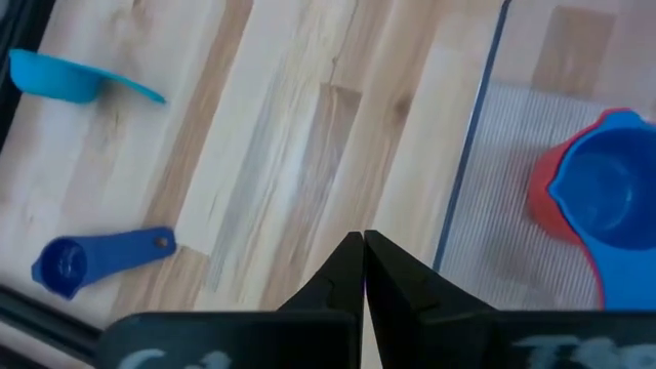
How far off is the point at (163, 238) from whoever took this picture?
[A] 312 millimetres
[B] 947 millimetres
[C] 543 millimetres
A

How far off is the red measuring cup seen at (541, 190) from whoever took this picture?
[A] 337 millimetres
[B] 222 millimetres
B

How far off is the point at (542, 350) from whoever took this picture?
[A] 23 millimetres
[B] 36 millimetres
B

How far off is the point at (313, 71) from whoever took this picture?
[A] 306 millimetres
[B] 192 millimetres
A

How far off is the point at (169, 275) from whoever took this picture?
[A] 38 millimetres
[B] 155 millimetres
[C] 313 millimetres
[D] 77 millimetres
C

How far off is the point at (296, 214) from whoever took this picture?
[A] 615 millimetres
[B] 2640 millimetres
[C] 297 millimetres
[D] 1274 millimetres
C

